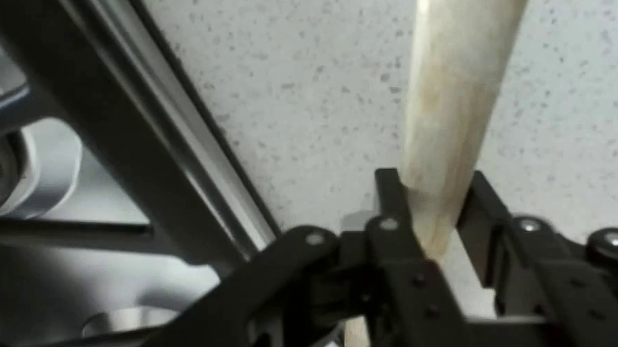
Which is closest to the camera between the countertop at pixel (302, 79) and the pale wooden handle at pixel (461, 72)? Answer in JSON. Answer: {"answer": "pale wooden handle"}
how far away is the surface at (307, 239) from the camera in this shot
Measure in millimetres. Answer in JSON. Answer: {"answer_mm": 119}
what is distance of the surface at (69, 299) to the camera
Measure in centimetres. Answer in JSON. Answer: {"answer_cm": 30.8}
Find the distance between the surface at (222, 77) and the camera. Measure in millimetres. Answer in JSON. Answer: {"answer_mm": 193}
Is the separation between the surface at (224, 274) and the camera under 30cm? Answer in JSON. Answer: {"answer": true}
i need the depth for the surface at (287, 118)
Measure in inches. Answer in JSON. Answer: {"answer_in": 8.0}
